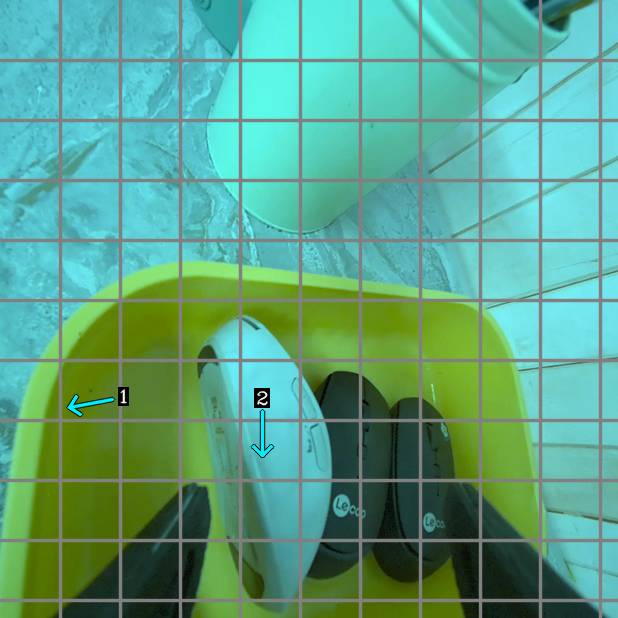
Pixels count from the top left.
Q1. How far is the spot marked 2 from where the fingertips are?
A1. 3.9cm

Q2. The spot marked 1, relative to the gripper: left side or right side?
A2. left

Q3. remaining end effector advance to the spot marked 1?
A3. 2.7cm

